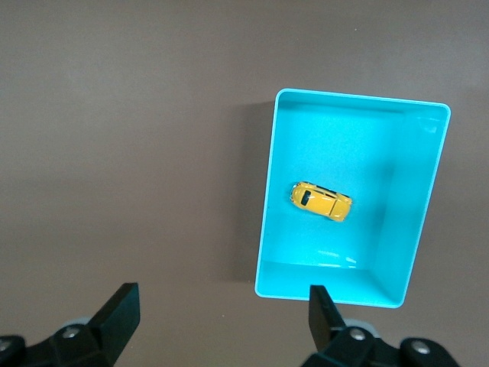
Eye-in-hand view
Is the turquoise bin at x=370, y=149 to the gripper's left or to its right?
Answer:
Aligning the TCP with the turquoise bin requires a shift to the right.
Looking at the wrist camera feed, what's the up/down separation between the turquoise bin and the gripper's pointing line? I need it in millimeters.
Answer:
From the hand camera's perspective, the turquoise bin is offset from the gripper centerline by 80 mm up.
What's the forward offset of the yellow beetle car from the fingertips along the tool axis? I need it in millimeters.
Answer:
In the pointing direction, the distance still to close between the jaws and the yellow beetle car is 333 mm.
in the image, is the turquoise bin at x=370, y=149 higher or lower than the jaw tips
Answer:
The turquoise bin at x=370, y=149 is higher in the image.
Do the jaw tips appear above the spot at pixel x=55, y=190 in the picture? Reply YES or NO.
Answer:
NO.
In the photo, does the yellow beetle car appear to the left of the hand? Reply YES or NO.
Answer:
NO
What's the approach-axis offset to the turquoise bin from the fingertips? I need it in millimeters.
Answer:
Only counting the approach direction, the turquoise bin is forward of the fingertip plane by 355 mm.
